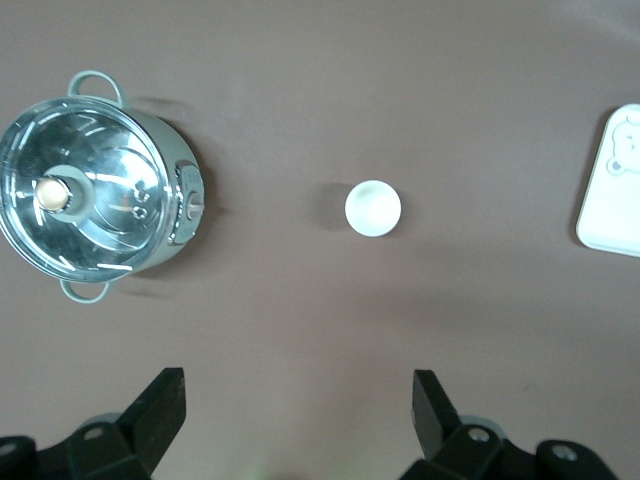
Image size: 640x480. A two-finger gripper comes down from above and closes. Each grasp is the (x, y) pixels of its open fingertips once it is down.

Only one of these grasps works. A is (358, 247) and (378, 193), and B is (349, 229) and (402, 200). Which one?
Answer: B

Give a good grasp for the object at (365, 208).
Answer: [[354, 232], [388, 181]]

